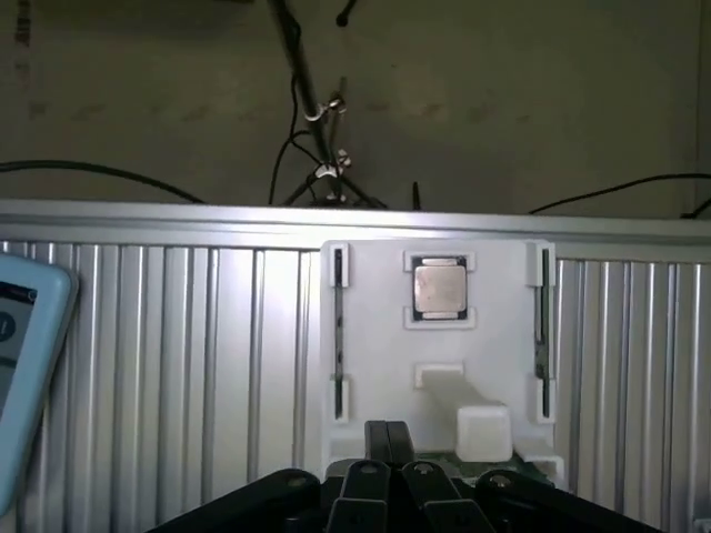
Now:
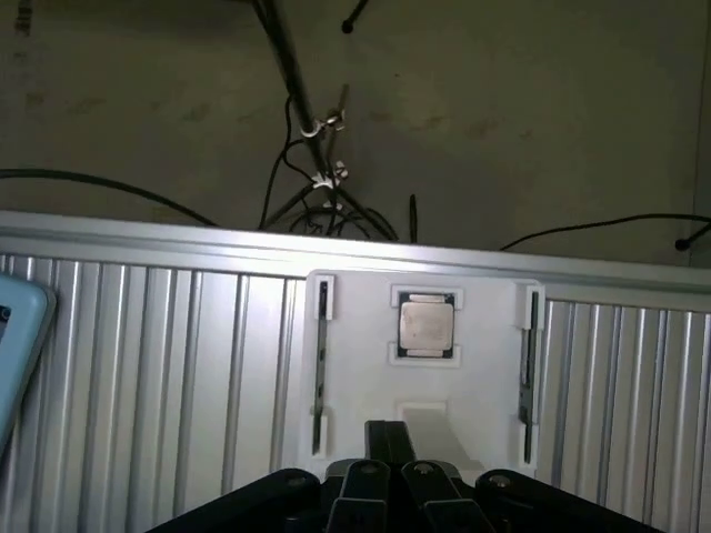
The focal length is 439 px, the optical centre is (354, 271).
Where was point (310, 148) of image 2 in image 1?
[314, 136]
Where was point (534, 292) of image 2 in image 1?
[544, 250]
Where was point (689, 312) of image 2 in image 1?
[698, 264]
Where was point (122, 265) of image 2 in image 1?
[140, 247]
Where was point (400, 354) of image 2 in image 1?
[416, 318]
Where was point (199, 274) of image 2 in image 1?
[215, 251]
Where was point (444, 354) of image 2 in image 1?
[459, 316]
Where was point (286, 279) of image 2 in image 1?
[300, 251]
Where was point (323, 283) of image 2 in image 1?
[338, 251]
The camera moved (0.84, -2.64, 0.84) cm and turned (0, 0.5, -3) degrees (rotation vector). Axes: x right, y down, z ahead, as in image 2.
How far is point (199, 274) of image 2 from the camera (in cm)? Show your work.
Same point in image 1: (215, 251)
Lens distortion: small
Corrected for the turn = (215, 251) rotated by (0, -0.5, 3) degrees = (212, 244)
Shift in y = 244 - 274 = -30 px
Pixels from centre = 244 - 271 = -27 px
Depth = (focal length * move down - pixels from centre * move ahead) / shift = (439 * (-2.64) - (-27) * 0.84) / (-30) = (-1158.96 - (-22.68)) / (-30) = -1136.28 / (-30) = 37.9 cm
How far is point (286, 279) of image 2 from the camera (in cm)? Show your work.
Same point in image 1: (300, 251)
Lens distortion: small
Corrected for the turn = (300, 251) rotated by (0, -0.5, 3) degrees = (297, 248)
Shift in y = 248 - 279 = -31 px
Pixels from centre = 248 - 271 = -23 px
Depth = (focal length * move down - pixels from centre * move ahead) / shift = (439 * (-2.64) - (-23) * 0.84) / (-31) = (-1158.96 - (-19.32)) / (-31) = -1139.64 / (-31) = 36.8 cm
